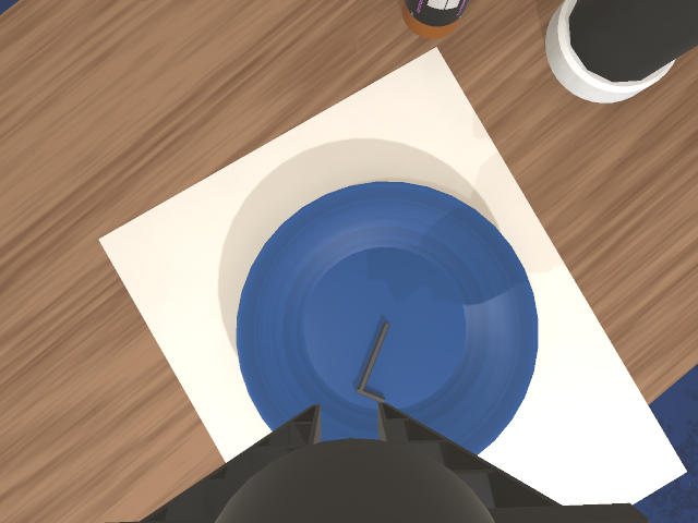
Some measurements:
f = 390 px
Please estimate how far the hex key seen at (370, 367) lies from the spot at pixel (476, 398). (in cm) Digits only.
7.8

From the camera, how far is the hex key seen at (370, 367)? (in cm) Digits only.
28.3

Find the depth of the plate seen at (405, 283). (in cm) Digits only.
28.9

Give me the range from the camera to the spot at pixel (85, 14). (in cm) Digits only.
29.6

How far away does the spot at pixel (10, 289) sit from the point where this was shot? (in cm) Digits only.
29.1

